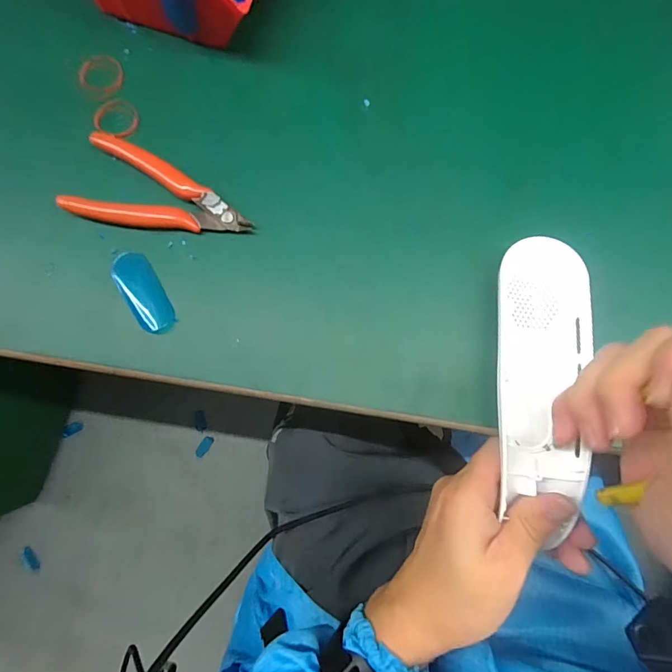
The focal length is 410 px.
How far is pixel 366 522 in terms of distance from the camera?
40.2 cm

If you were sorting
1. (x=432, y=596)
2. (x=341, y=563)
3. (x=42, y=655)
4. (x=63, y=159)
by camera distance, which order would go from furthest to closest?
(x=42, y=655) > (x=63, y=159) > (x=341, y=563) > (x=432, y=596)

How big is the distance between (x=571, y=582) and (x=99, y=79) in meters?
0.528

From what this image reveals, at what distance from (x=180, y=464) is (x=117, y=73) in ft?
3.121

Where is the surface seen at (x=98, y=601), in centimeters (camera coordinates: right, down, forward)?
(-58.6, 65.7, 100.1)

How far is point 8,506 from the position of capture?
101.8 centimetres

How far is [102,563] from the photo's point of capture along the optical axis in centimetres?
101.0

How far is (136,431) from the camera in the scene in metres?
1.034

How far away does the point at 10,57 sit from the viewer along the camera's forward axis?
0.404 m

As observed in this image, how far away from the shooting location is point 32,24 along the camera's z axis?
0.403m

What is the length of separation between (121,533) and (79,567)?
4.73 inches

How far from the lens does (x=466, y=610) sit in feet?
0.717

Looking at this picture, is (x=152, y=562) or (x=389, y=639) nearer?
(x=389, y=639)

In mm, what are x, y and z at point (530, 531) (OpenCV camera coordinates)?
(108, 109, 225)

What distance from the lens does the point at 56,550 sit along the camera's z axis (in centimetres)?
99.7

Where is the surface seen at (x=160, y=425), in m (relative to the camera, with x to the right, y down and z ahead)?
(-0.449, 0.228, 1.034)

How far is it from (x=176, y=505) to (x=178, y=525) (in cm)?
5.0

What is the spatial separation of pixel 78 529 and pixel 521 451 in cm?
115.3

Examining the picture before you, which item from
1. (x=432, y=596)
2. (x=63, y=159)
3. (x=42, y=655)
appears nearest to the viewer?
(x=432, y=596)

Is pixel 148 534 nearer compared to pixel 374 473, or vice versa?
pixel 374 473

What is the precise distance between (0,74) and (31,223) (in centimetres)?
14.6

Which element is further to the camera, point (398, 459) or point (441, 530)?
point (398, 459)

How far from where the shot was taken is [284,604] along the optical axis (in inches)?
16.03
